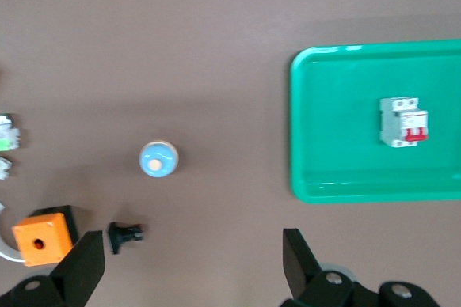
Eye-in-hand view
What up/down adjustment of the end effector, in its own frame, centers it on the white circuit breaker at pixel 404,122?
2.8 centimetres up.
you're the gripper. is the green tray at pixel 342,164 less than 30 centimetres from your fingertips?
No.
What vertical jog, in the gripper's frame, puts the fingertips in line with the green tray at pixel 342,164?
5.5 centimetres down.
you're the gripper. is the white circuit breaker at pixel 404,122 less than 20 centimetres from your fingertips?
No.
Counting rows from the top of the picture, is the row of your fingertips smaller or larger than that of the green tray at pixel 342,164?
Larger.
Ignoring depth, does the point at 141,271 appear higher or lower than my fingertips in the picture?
Lower.
